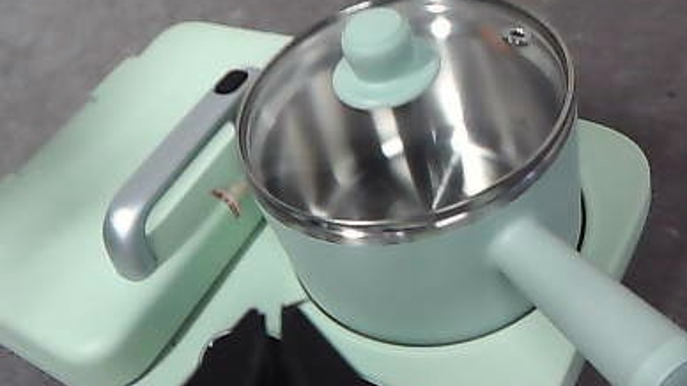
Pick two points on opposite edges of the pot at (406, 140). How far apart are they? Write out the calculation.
Actual span ≈ 14.5 cm
Opposite edges: (368, 335), (575, 94)
Span in the image = √((575 − 368)² + (335 − 94)²) = 318 px
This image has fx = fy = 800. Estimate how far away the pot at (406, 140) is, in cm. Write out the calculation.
Depth = focal length × actual span / span in the image = 800 × 14.5 / 318 = 36.5 cm
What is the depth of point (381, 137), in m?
0.354
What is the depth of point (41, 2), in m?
0.876
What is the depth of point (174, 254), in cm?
42.0
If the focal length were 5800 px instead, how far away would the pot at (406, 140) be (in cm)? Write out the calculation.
Depth = focal length × actual span / span in the image = 5800 × 14.5 / 318 = 264.5 cm
